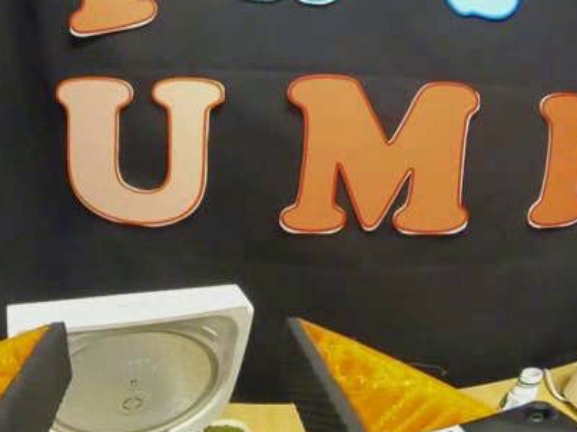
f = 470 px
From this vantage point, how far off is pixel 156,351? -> 37.2 cm
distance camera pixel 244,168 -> 78.7 cm
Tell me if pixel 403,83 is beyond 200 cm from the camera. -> no
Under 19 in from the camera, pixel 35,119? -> no
